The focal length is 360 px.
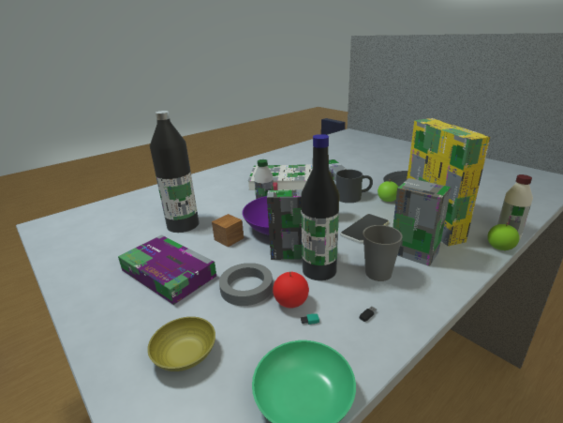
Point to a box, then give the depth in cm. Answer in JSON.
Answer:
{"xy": [450, 167], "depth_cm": 80.0}

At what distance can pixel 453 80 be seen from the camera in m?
1.383

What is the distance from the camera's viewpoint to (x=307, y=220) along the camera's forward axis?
2.308 ft

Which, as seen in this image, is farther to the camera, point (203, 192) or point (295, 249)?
point (203, 192)

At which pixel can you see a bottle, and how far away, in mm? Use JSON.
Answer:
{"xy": [319, 216], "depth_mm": 686}

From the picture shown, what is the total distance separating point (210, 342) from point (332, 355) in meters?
0.204

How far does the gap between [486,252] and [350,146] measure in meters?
0.869

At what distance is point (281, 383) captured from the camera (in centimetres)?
53.9

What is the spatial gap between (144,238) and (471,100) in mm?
1270

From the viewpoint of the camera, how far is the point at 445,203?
2.458 ft

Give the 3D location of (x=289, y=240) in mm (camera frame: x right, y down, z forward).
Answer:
(19, 66, 807)

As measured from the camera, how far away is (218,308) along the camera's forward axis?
69.6 cm

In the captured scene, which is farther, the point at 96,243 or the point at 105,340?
the point at 96,243

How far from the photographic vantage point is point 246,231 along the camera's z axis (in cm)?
95.6

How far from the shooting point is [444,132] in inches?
31.44

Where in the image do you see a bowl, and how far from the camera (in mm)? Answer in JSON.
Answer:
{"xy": [182, 343], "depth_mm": 616}

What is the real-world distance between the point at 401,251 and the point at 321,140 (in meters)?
0.347

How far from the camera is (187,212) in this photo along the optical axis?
947mm

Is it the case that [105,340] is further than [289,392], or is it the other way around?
[105,340]

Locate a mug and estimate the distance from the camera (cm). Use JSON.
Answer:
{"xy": [351, 185], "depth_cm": 105.4}

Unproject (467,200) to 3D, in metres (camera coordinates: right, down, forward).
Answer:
(0.424, -0.026, 0.804)
